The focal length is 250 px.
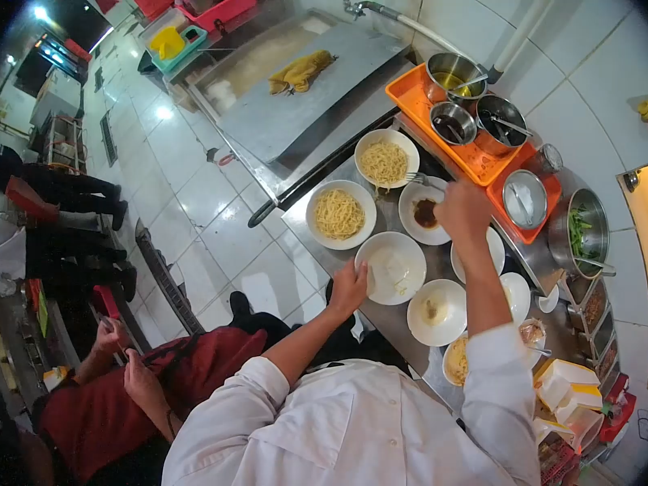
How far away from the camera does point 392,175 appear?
56.8 centimetres

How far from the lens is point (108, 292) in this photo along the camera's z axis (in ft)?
4.729

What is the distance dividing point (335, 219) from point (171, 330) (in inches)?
61.85

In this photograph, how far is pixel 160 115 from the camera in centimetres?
178.3

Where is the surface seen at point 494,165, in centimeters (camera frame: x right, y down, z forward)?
(39.8, -18.4, 46.5)

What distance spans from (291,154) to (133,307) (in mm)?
1841

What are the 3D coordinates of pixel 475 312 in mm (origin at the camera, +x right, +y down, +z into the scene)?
(243, 112, 338)

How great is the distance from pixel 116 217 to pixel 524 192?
2689mm

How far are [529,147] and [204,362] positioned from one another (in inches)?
40.27

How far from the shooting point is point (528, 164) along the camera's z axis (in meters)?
0.438

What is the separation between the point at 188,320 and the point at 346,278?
147.3cm

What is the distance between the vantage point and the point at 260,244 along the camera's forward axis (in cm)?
152.2

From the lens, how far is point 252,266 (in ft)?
4.948

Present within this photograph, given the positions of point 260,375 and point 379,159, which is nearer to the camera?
point 260,375

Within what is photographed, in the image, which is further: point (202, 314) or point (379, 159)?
point (202, 314)

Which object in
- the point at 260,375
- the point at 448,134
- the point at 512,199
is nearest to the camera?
the point at 260,375

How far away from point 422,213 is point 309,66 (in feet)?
1.626

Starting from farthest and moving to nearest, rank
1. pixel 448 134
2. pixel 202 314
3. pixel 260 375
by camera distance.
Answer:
1. pixel 202 314
2. pixel 448 134
3. pixel 260 375

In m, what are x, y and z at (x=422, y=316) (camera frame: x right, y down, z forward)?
(0.238, 0.180, 0.557)

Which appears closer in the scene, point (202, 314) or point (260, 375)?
point (260, 375)

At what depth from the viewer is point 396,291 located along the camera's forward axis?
54.4 cm

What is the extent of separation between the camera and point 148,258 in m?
1.583

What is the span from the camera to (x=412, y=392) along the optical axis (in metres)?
0.344
